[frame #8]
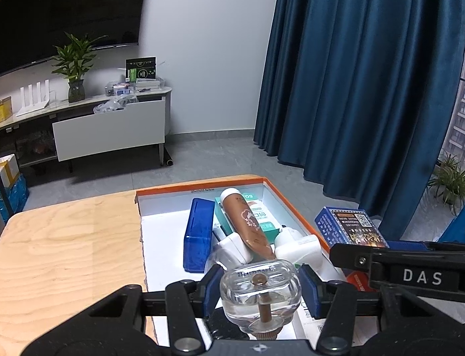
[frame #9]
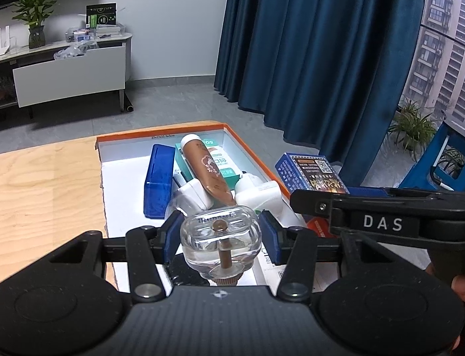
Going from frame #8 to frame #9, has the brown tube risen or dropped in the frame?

Risen

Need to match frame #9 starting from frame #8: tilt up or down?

Down

